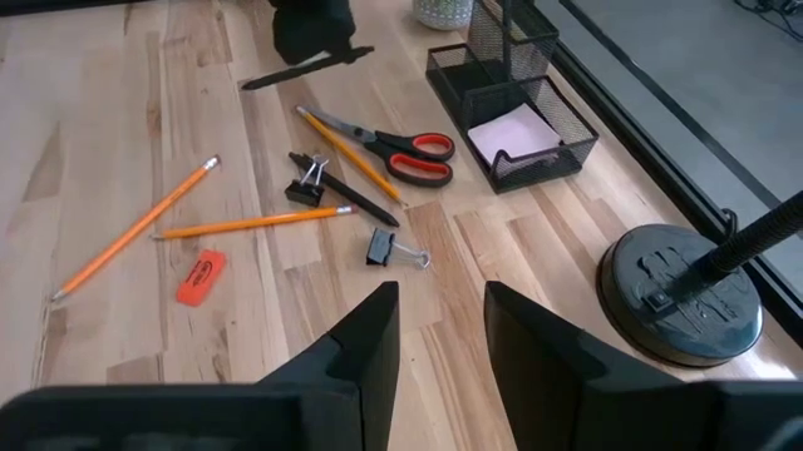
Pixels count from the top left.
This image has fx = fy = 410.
If I draw an arrow from the gripper to the black binder clip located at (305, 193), does it point left or right? Answer: left
Should a hand pushing the black binder clip toward the gripper rest on its left side, camera's view? Answer: yes
